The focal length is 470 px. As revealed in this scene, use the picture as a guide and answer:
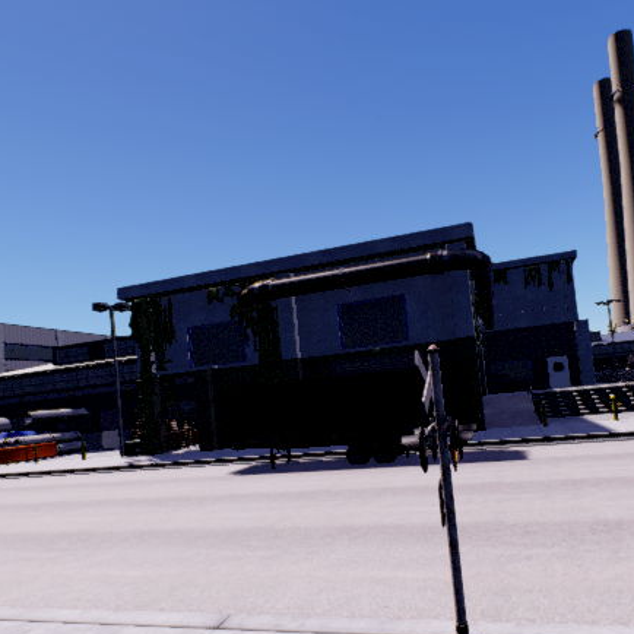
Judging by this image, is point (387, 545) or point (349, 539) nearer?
point (387, 545)

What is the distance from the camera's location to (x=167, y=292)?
30.6 m

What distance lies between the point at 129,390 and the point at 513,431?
3390cm

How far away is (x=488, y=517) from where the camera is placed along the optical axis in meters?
8.80

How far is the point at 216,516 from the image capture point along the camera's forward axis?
39.2 feet

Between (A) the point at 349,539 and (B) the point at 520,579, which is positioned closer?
(B) the point at 520,579

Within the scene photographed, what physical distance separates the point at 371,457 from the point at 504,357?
20937 millimetres

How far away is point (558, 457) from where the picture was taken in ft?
47.1

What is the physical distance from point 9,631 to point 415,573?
17.5 feet

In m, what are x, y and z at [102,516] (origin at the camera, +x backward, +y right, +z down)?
(-13.71, -6.12, 5.85)

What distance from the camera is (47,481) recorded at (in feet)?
79.3

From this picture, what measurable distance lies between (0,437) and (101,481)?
25.3 meters

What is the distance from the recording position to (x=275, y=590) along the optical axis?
6604 mm

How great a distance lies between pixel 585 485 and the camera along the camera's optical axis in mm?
10363

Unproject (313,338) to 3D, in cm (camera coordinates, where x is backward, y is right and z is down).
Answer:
(-2733, -8, 139)

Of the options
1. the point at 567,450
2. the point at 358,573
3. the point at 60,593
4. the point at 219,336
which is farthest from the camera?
the point at 219,336

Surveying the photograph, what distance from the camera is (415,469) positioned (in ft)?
50.3

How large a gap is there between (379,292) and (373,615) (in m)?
21.6

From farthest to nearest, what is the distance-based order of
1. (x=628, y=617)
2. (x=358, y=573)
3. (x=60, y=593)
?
(x=60, y=593) > (x=358, y=573) > (x=628, y=617)

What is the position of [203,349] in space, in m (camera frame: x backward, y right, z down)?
(-30.09, -6.88, 2.26)

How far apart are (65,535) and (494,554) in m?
10.5

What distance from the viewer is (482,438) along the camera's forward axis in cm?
1952
